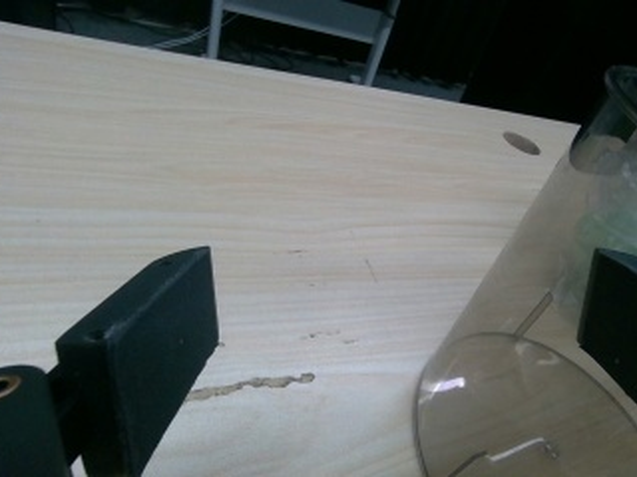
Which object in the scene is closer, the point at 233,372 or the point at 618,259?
the point at 618,259

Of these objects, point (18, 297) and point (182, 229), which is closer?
point (18, 297)

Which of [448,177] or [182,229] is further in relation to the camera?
[448,177]

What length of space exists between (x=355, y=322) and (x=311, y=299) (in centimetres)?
2.8

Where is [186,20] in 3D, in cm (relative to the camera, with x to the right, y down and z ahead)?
(-64.0, -106.6, 217.4)

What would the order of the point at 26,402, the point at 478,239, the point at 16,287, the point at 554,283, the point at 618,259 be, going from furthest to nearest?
the point at 478,239, the point at 16,287, the point at 554,283, the point at 618,259, the point at 26,402

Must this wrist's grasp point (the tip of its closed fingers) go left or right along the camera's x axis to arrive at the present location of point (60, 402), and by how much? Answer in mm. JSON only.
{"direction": "left", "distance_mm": 55}

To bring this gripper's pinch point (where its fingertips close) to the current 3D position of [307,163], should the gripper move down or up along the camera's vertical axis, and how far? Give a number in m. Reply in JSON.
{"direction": "up", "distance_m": 0.066}

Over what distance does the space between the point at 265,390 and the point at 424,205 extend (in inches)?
8.01

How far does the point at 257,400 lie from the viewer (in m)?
0.192

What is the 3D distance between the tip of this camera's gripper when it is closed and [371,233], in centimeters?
18.6

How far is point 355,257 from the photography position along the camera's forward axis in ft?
0.900

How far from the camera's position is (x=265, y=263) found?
25.2 centimetres

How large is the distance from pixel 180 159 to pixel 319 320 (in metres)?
0.152

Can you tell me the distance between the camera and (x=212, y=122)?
34.6 centimetres

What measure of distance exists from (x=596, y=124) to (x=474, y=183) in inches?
11.42

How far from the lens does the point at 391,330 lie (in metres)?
0.239

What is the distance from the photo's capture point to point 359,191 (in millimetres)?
330

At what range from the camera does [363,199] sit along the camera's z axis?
0.323 meters

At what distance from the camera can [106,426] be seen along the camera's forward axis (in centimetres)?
6.3

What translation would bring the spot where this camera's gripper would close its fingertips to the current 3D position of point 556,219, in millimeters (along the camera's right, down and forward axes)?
(50, -13, 11)

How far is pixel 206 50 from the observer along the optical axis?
2089mm

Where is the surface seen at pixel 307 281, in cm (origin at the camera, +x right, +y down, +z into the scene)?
(-0.6, 2.5, 25.0)

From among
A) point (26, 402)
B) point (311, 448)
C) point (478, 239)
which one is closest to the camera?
point (26, 402)

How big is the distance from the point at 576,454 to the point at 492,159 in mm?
367

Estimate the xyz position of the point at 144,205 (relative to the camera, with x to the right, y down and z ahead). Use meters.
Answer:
(-0.100, -0.019, 0.262)

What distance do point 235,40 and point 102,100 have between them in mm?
2162
